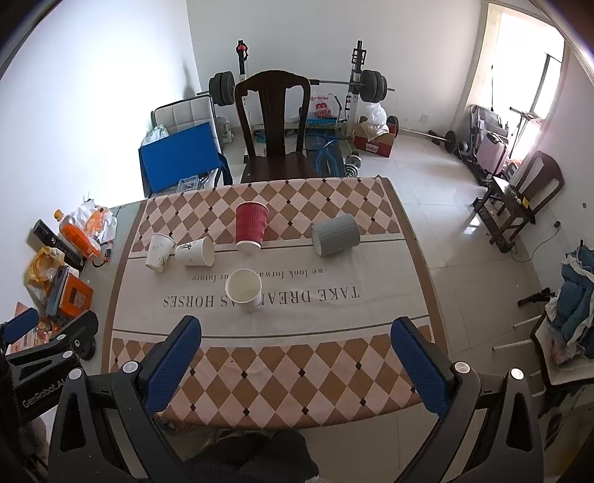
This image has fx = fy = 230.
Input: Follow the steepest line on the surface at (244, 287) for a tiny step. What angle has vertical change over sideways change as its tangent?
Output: roughly 30 degrees
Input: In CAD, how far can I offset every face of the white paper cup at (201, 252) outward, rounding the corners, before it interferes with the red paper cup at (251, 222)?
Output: roughly 71 millimeters
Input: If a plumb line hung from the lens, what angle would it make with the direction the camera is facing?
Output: roughly 35 degrees
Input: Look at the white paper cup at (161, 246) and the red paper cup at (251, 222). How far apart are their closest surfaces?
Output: roughly 192 millimeters
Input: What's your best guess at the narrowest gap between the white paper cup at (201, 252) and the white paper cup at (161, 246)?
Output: roughly 36 millimeters
